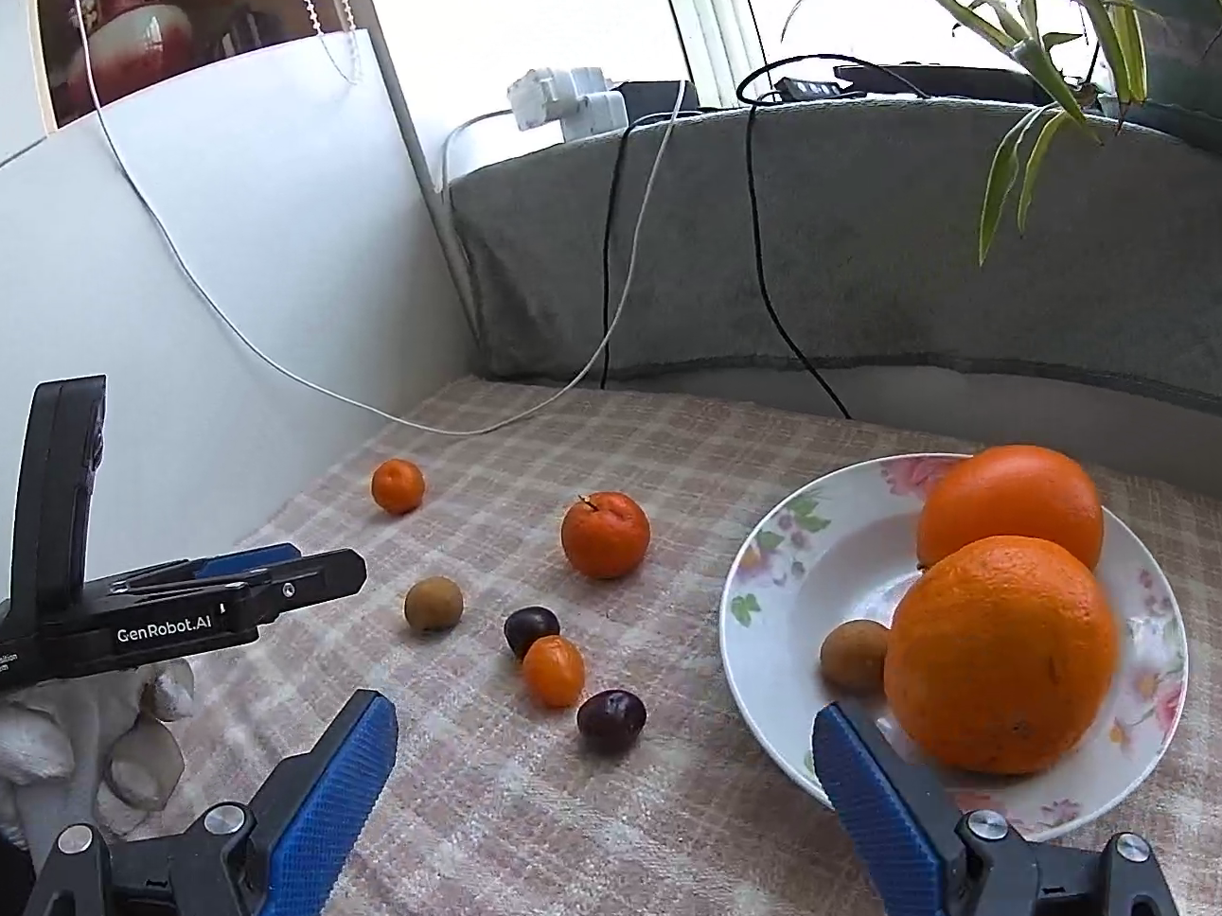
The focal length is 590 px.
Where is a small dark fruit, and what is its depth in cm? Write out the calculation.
Pixel: (609, 721)
Endpoints: (588, 741), (638, 698)
Apparent size = sqrt((638 - 588)^2 + (741 - 698)^2) = 66 px
Physical size: about 2.3 cm
Depth = focal length * physical size / apparent size = 590 * 2.3 / 66 = 20.6 cm
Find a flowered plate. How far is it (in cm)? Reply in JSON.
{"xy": [835, 554], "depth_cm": 22.5}
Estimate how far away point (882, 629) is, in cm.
17.8
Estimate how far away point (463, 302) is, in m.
0.541
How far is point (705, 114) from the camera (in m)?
0.302
